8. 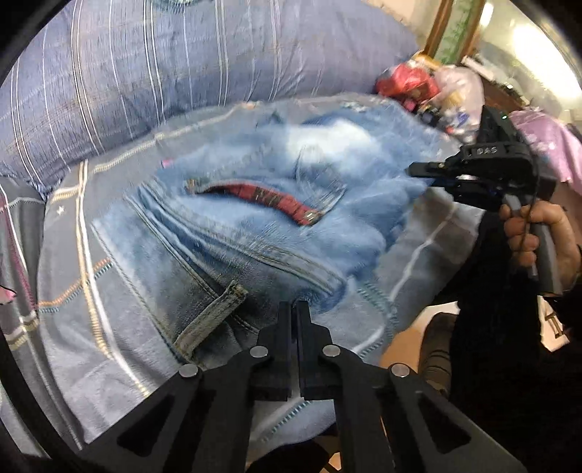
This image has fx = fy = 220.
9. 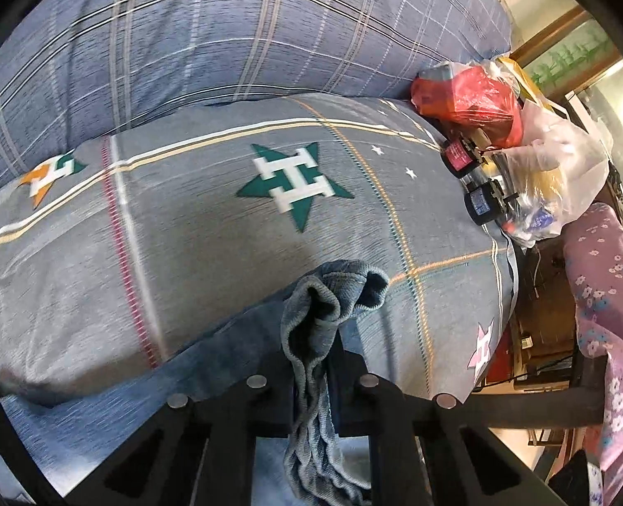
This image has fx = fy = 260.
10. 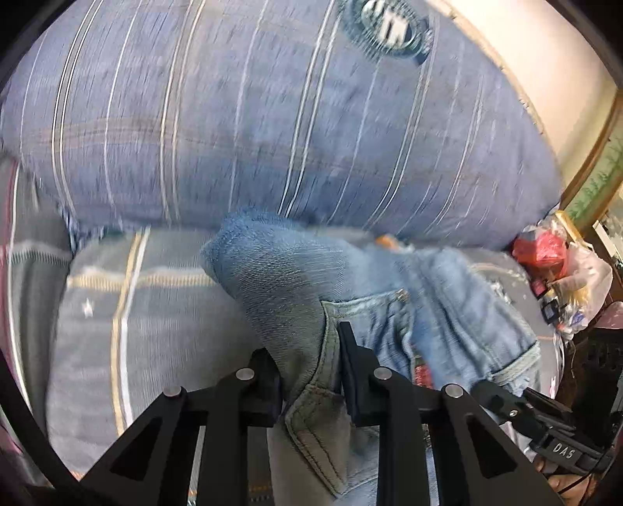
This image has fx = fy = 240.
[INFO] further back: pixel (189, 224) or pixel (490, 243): Pixel (490, 243).
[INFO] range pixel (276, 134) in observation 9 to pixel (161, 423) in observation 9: 25.7 centimetres.
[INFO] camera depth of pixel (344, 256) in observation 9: 20.9 centimetres.
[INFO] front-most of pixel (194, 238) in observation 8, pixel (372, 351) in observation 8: Pixel (194, 238) in observation 8.
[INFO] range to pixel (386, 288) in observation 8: 20.7 centimetres.
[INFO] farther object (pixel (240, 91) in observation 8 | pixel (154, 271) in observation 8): Pixel (240, 91) in observation 8.
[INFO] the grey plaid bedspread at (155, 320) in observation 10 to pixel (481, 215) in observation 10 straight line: 61.7 centimetres.
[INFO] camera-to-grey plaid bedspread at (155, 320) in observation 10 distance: 17.9 centimetres.
